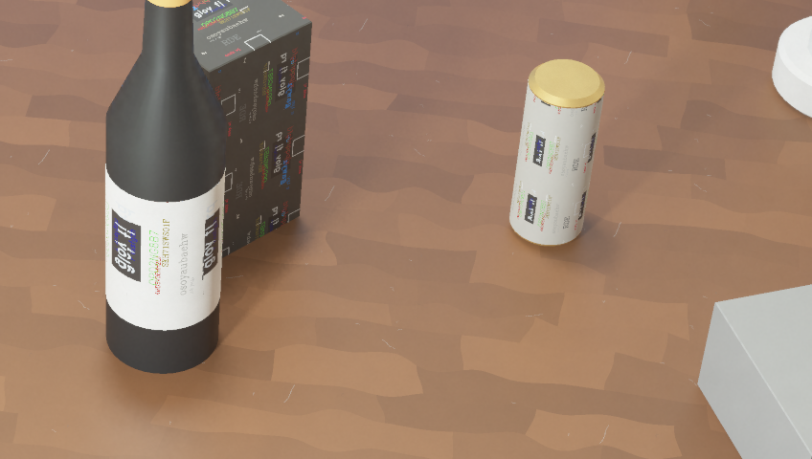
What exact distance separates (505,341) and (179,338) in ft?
0.745

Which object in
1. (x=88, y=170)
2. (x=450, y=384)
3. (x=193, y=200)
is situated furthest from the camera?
(x=88, y=170)

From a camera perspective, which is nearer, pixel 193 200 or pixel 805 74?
pixel 193 200

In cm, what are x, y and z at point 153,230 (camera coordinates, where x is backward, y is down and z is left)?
(-159.6, 0.1, 16.0)

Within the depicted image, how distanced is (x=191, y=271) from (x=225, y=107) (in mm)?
122

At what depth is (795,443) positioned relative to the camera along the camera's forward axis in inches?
62.15

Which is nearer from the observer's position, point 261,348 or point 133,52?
point 261,348

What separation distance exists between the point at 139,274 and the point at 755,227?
0.479 m

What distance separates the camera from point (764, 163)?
6.227ft

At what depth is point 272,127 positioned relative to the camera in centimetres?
172.8

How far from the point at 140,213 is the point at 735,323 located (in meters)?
0.393

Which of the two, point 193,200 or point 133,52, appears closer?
point 193,200

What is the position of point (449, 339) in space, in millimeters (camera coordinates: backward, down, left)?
(-1725, 76, -30)

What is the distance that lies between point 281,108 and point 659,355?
0.309 metres

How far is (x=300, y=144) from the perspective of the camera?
1763 millimetres

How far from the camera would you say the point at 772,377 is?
160.9 centimetres

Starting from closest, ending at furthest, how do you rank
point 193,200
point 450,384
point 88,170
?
1. point 193,200
2. point 450,384
3. point 88,170

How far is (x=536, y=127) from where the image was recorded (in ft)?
5.708

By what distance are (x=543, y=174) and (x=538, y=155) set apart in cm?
1.6

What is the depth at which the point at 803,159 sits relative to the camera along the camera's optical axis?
1.905 m

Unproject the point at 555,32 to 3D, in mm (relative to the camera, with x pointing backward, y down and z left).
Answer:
(-2004, -157, -119)

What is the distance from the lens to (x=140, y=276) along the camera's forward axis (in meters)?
1.624

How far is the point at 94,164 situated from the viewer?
1.836m
